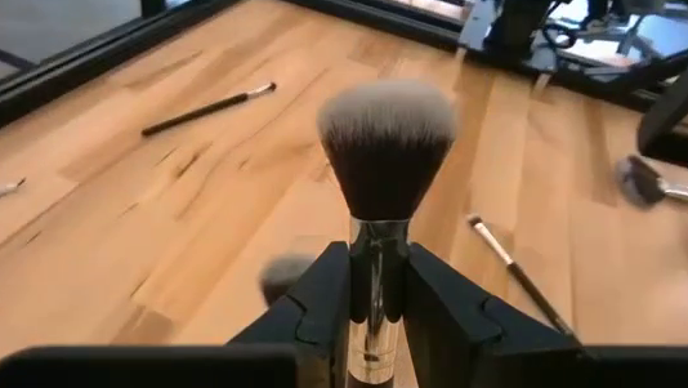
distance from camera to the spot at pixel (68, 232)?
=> About 27.1 centimeters from the camera.
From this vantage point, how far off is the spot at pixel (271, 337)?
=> 6.0 centimeters from the camera.
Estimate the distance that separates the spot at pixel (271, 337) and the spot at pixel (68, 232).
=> Roughly 27.2 centimeters in a straight line.
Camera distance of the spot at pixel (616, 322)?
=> Approximately 28.8 centimeters.
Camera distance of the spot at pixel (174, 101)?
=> Looks like 39.1 centimeters.
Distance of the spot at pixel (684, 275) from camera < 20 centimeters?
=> No.
